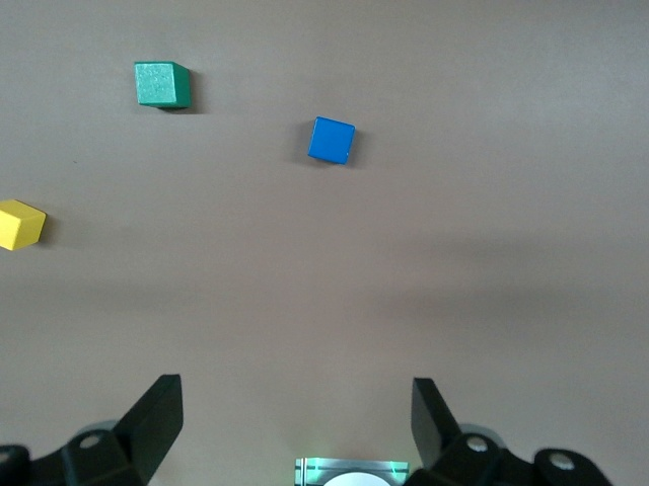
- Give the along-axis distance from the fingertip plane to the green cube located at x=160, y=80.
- 338 mm.
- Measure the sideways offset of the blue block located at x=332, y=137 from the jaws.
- 20 mm right.
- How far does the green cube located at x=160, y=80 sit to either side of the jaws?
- 188 mm left.
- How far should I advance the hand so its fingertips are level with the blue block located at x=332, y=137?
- 348 mm.
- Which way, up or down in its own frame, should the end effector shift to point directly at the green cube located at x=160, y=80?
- Up.
